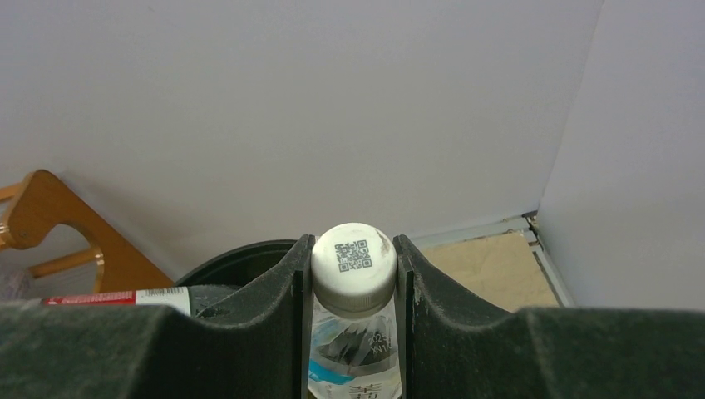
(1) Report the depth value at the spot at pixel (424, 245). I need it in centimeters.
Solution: 63 centimeters
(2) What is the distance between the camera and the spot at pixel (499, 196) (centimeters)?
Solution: 59 centimeters
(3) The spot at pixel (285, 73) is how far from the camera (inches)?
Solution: 15 inches
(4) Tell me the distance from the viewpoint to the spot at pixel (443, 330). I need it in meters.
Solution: 0.06 meters
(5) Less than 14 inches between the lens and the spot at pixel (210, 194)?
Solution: no
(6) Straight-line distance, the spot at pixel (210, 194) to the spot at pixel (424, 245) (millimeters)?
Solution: 357 millimeters
